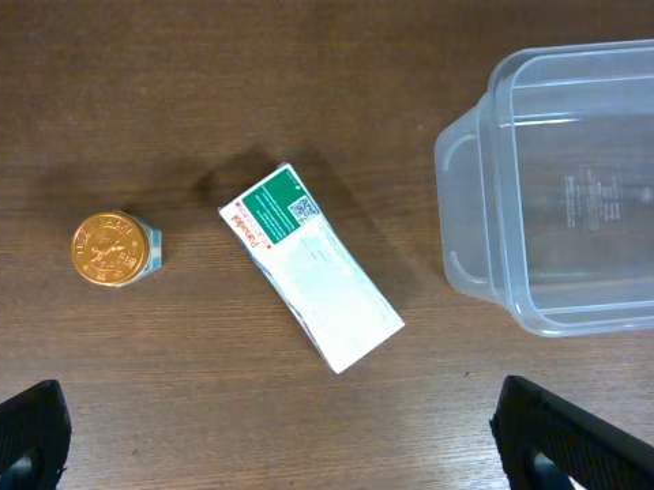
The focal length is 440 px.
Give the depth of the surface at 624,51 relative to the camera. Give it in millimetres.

Maybe 219 mm.

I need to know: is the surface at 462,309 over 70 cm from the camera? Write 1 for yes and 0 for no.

0

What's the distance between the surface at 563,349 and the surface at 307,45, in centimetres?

About 27.3 cm apart.

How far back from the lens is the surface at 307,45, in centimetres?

Approximately 29.6 cm.

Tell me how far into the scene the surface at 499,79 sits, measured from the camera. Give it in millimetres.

Its depth is about 213 mm.

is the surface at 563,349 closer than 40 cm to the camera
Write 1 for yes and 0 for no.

1

